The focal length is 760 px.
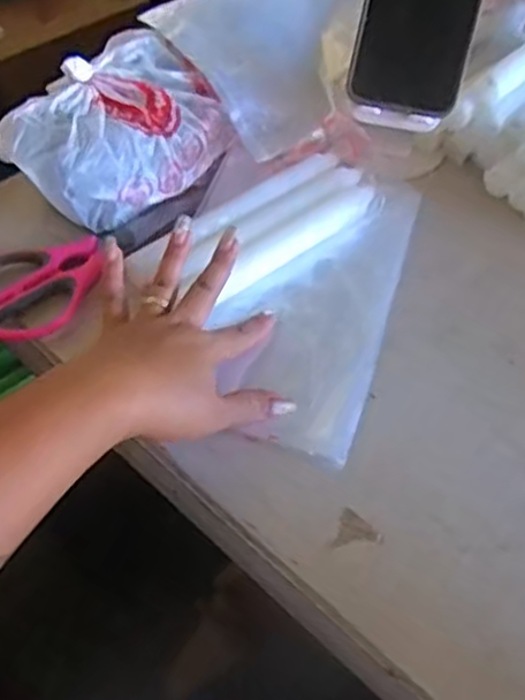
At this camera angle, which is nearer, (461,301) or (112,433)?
(112,433)

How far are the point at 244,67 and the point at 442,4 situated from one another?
150 millimetres

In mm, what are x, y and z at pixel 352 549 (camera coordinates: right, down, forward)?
(51, 115, 426)

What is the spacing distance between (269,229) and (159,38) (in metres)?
0.172

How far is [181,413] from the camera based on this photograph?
0.428m

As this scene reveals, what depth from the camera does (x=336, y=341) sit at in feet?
1.709

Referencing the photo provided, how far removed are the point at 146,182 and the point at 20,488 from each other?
0.877 feet

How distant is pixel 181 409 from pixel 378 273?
20.8cm

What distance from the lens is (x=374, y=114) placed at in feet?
1.966

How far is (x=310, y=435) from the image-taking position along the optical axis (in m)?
0.465

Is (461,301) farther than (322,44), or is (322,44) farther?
(322,44)

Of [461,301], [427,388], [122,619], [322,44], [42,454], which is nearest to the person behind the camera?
[42,454]

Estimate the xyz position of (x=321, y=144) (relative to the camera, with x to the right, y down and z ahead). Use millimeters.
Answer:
(44, -155, 604)

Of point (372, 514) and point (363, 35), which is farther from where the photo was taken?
point (363, 35)

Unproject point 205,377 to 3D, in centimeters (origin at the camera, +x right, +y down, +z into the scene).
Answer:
(-3.4, 1.7, 44.5)

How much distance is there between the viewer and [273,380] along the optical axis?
0.488m

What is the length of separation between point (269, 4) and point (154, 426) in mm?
426

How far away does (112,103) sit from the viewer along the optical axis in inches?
22.16

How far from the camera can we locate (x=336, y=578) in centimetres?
41.6

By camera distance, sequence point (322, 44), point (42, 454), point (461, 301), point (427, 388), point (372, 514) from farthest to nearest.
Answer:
1. point (322, 44)
2. point (461, 301)
3. point (427, 388)
4. point (372, 514)
5. point (42, 454)

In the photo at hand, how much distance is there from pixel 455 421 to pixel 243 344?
5.66 inches

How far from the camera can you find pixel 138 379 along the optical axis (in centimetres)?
41.6

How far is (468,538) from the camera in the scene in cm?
43.8
